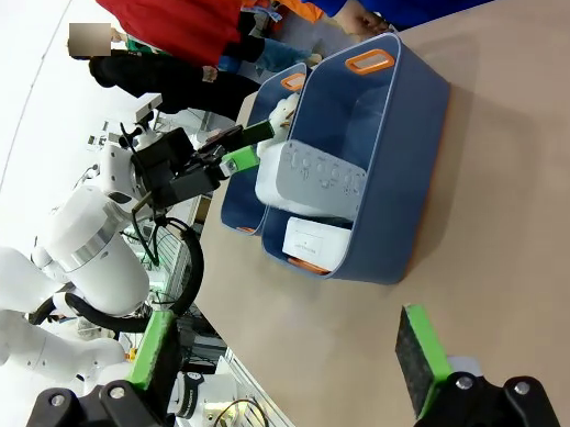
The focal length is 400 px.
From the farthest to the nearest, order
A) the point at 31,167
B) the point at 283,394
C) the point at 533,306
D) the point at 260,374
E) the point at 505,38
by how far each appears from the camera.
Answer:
the point at 31,167 → the point at 260,374 → the point at 283,394 → the point at 505,38 → the point at 533,306

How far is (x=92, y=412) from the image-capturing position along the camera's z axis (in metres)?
0.086

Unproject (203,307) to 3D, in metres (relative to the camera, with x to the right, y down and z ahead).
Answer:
(-0.201, 0.234, 0.954)

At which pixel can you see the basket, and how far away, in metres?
(403, 152), 0.389 metres

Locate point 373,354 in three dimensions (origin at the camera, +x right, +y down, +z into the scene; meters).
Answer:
(0.102, 0.159, 0.427)

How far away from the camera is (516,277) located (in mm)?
303

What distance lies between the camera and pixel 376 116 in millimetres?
530

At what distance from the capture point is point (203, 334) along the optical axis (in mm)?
2737

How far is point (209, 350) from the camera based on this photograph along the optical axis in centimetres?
261.9

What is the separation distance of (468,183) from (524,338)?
0.545ft

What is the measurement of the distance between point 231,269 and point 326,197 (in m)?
0.469

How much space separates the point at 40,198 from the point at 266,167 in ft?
14.818

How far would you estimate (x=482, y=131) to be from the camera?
374mm

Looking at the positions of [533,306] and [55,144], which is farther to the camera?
[55,144]

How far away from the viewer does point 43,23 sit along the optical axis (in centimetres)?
377.9

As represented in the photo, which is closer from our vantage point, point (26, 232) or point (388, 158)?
point (388, 158)

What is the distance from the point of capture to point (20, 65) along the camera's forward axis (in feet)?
12.202

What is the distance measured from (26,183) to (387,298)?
466.0cm
